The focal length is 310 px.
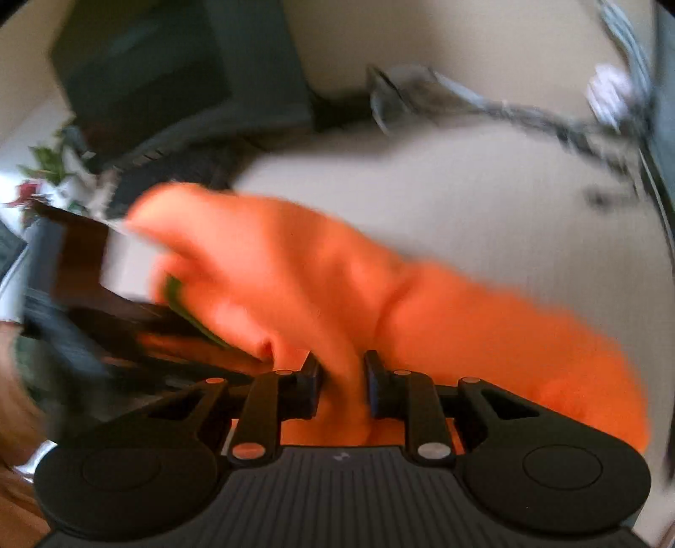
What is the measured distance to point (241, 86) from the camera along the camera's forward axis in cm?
28.5

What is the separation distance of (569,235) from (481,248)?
0.085m

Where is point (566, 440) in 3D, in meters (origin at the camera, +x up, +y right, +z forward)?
(-0.033, 0.049, 0.051)

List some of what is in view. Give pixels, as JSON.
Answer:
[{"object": "orange garment", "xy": [380, 304]}]

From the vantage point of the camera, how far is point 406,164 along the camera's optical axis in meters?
0.324

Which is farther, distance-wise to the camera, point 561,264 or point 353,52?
point 353,52

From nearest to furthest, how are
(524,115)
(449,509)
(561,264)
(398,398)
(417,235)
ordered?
1. (449,509)
2. (398,398)
3. (561,264)
4. (417,235)
5. (524,115)

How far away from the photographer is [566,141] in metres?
0.281

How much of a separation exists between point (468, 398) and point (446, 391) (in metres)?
0.012

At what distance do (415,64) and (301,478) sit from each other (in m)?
0.488

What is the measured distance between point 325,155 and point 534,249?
277mm

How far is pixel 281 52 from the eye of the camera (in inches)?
9.48

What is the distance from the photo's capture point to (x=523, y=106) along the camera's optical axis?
333mm

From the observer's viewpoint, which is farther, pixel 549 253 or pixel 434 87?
pixel 434 87

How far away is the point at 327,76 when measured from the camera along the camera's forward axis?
432 millimetres

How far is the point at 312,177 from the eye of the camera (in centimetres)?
35.5

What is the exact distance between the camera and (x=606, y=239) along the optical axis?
0.657 feet

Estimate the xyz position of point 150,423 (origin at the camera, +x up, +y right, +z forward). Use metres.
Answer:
(-0.032, -0.045, 0.060)
